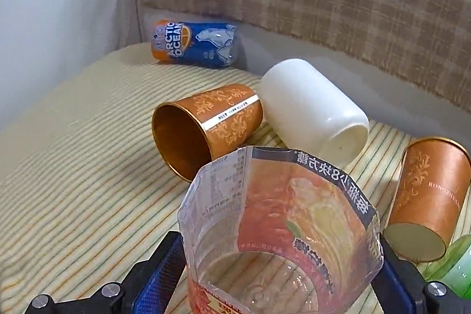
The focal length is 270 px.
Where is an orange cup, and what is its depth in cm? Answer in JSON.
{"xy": [207, 124], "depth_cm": 19.0}
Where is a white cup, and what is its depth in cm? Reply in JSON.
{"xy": [314, 118], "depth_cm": 20.8}
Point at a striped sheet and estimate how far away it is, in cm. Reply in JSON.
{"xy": [72, 196], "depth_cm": 19.9}
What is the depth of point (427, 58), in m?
0.253
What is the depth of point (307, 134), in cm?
21.0
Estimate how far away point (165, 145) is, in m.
0.231
